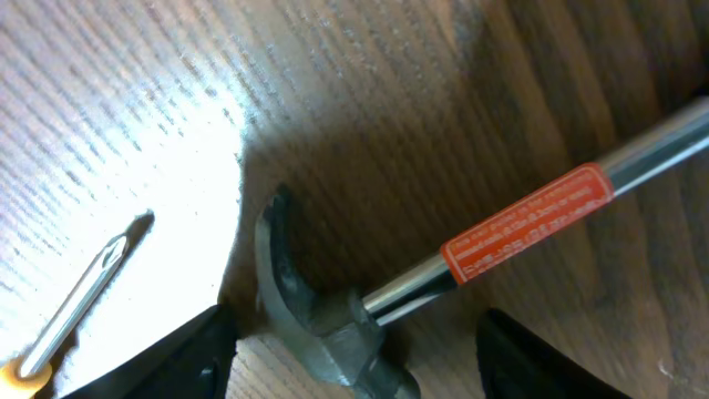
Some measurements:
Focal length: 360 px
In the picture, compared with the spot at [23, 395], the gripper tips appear higher.
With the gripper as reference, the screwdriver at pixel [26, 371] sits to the left.
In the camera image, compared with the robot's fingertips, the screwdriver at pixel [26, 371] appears lower.
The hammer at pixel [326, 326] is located 0.7 in from the end effector's fingertips.
